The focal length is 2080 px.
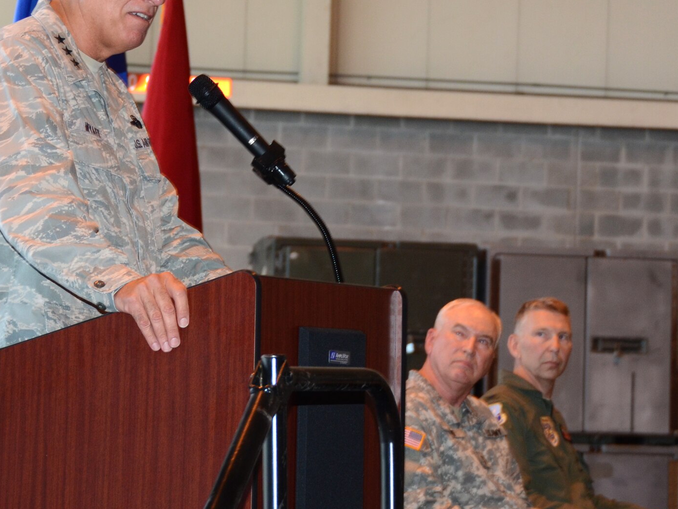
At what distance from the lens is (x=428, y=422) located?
5.53 metres

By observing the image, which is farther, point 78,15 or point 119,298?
point 78,15

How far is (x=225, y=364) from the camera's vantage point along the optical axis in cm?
215

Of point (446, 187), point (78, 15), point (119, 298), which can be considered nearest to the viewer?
point (119, 298)

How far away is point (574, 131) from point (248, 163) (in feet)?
6.09

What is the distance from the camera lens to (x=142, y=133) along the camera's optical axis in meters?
3.42

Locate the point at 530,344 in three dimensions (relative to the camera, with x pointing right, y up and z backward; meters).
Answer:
(0.67, -0.31, -7.33)

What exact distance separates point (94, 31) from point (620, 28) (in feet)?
29.2

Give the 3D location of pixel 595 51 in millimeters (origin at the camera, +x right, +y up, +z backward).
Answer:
(1459, 1153, -11868)

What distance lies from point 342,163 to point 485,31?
1.13 metres

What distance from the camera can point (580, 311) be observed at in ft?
33.0

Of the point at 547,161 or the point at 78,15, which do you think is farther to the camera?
the point at 547,161

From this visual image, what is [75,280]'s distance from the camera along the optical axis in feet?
8.01

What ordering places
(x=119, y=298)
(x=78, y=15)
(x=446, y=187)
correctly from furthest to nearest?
(x=446, y=187)
(x=78, y=15)
(x=119, y=298)

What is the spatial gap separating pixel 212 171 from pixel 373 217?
93 centimetres

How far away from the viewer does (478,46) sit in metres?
11.8

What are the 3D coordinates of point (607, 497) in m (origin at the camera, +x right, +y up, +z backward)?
(1.27, -1.15, -9.94)

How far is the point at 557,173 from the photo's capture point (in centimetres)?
1172

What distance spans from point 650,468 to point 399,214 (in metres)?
2.29

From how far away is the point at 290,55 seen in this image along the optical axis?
11.6 m

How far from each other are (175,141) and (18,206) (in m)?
4.82

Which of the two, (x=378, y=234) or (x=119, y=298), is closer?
(x=119, y=298)

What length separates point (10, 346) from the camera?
250 centimetres
